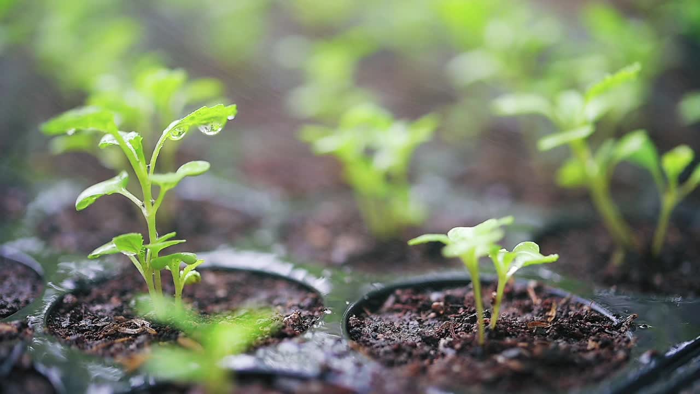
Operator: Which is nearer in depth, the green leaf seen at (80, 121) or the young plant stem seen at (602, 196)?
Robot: the green leaf
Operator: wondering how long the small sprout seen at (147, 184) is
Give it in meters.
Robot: 0.04 m
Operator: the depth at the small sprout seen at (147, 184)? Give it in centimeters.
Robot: 14 cm
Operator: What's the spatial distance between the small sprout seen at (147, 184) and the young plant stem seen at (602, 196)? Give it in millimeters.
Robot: 101 mm
